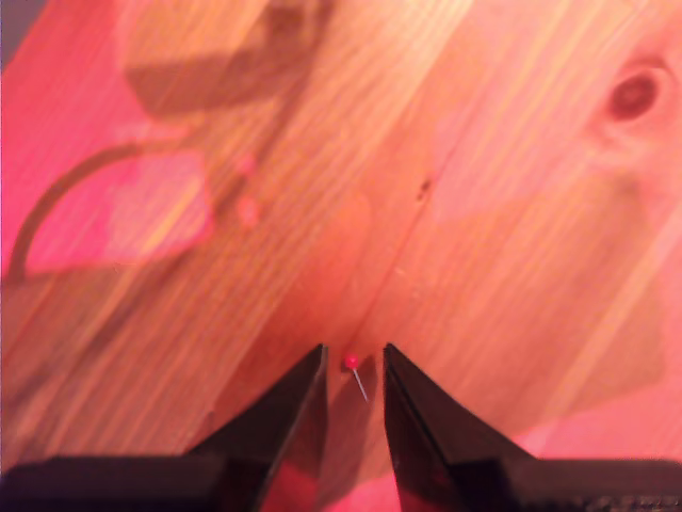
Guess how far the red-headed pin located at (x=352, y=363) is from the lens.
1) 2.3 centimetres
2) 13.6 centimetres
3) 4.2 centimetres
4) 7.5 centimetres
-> 2)
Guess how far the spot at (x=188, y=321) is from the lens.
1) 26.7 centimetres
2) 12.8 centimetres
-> 2)
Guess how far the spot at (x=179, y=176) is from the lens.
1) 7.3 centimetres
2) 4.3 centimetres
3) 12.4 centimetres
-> 3)
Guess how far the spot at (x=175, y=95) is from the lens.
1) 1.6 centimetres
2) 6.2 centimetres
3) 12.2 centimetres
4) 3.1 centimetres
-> 3)
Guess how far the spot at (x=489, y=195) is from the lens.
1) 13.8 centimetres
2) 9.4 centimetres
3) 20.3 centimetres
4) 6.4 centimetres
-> 1)
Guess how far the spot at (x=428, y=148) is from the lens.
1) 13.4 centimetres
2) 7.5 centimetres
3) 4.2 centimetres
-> 1)
